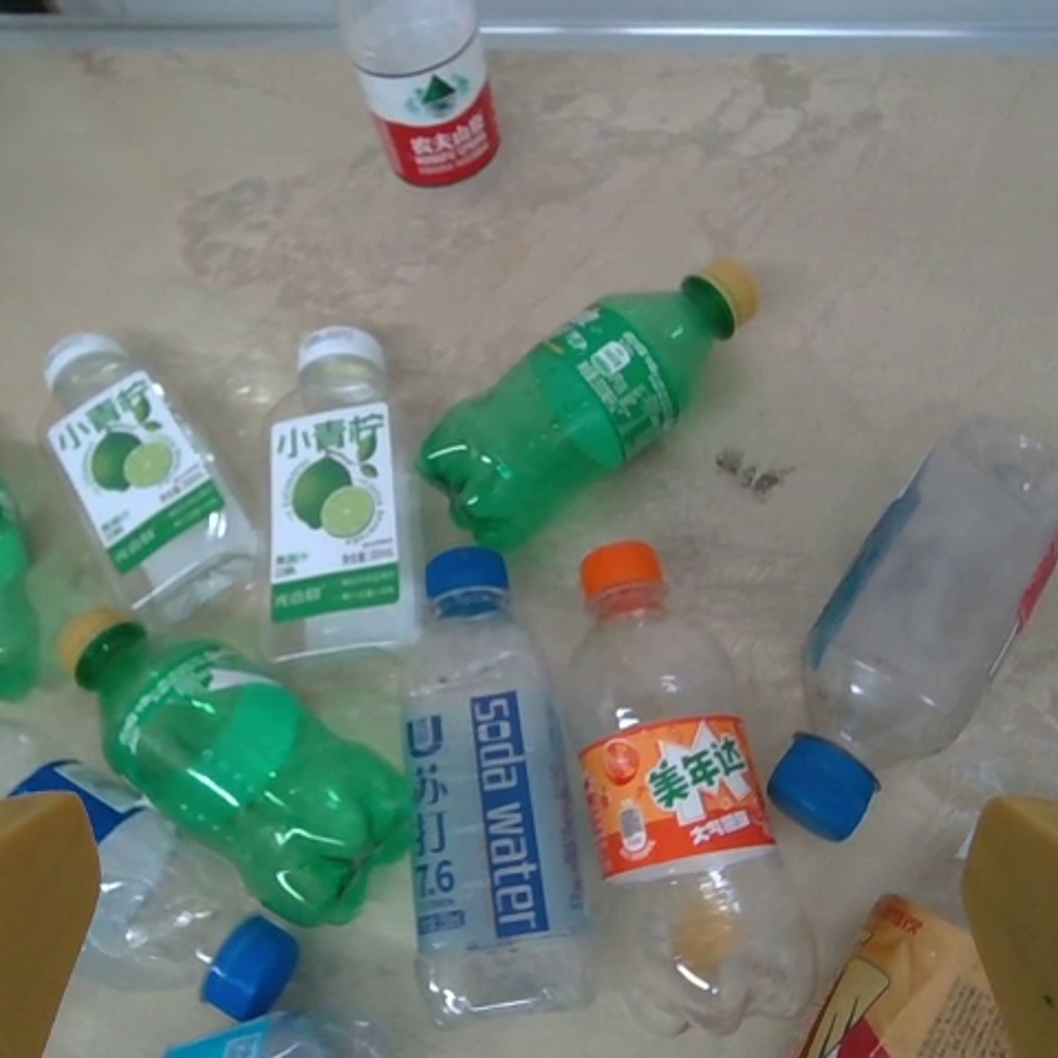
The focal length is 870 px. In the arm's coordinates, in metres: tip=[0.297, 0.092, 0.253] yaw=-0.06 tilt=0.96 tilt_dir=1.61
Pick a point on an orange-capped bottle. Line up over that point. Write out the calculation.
Orange-capped bottle: at (671, 805)
Going straight down, the gripper lands at: (622, 928)
Error right in the picture ≈ 0.017 m
Error up in the picture ≈ 0.033 m
Picture right, in the arm's axes = (cos(yaw), sin(yaw)) = (cos(-0.06), sin(-0.06)) = (0.998, -0.060)
Picture up, in the arm's axes = (-sin(yaw), cos(yaw)) = (0.060, 0.998)
Move = error right * picture right + error up * picture up = 0.017 * (0.998, -0.060) + 0.033 * (0.060, 0.998) = (0.019, 0.032) m
Target = tip + move = (0.297, 0.092) + (0.019, 0.032) = (0.316, 0.124) m
Length of the move = sqrt(0.019^2 + 0.032^2) = 0.037 m
Already lined up (within 0.02 m)? 0.037 >= 0.02, so no
